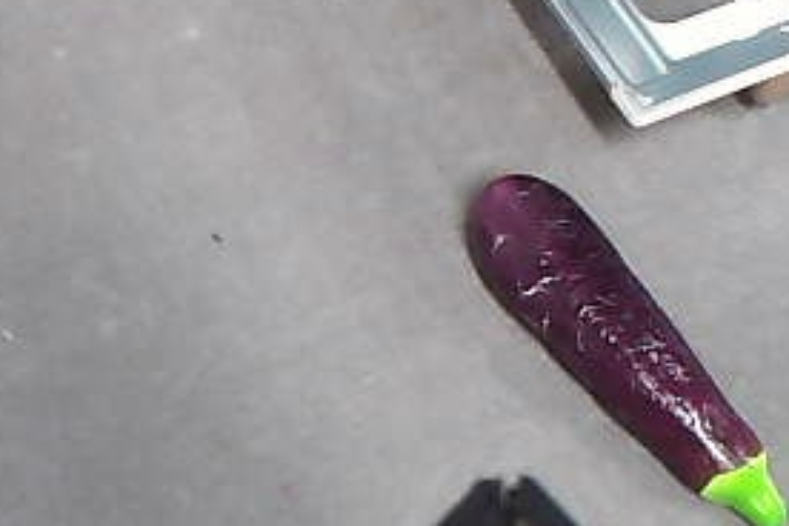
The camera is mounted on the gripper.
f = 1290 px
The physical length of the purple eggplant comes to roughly 165 mm.
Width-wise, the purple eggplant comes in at 40 mm.
